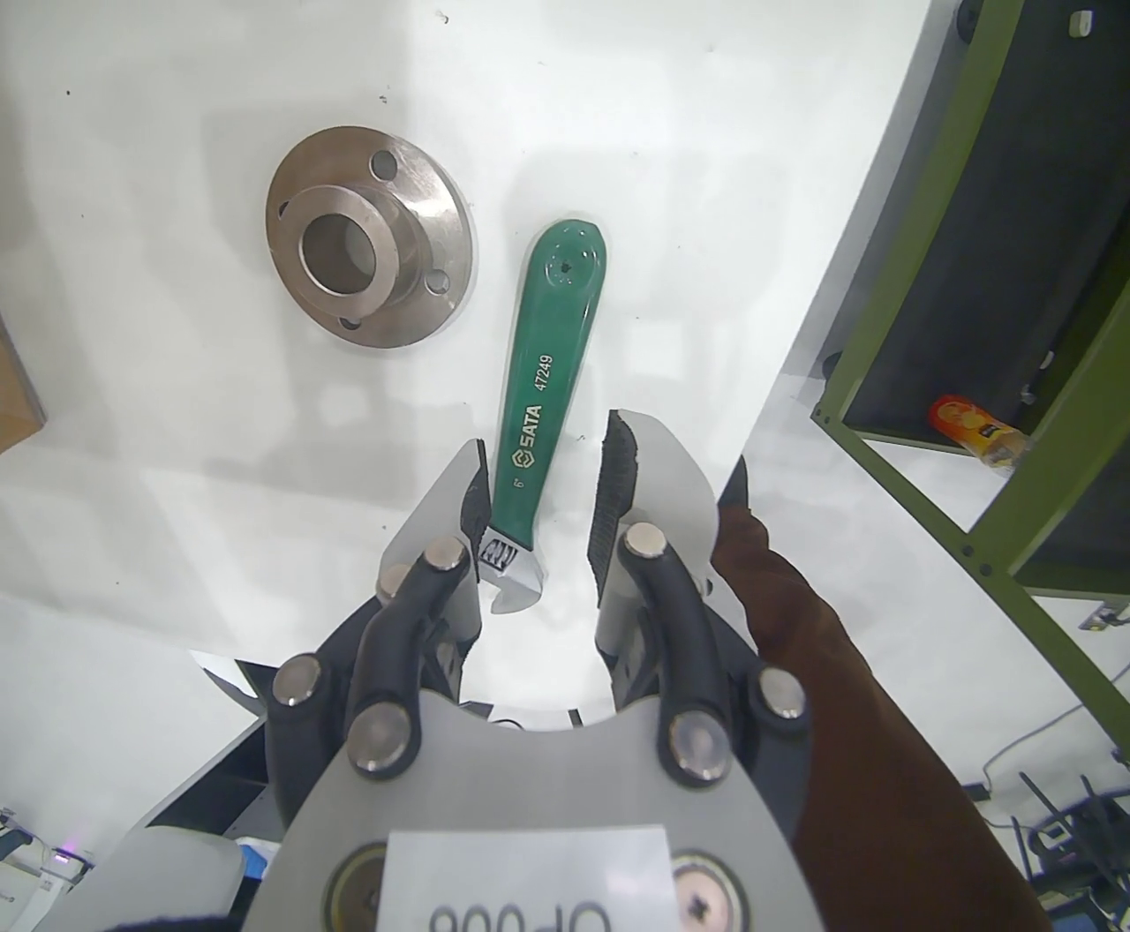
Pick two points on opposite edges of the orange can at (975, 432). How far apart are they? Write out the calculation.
Physical size ≈ 6.3 cm
Endpoints: (965, 450), (988, 412)
Apparent size = √((988 − 965)² + (450 − 412)²) = 44 px
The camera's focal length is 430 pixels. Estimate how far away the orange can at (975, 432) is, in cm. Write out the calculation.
Depth = focal length × physical size ÷ apparent size = 430 × 6.3 ÷ 44 = 61.6 cm
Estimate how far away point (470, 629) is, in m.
0.087
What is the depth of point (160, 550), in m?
0.198
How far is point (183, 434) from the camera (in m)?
0.160
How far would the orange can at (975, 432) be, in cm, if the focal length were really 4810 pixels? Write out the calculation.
Depth = focal length × physical size ÷ apparent size = 4810 × 6.3 ÷ 44 = 688.7 cm
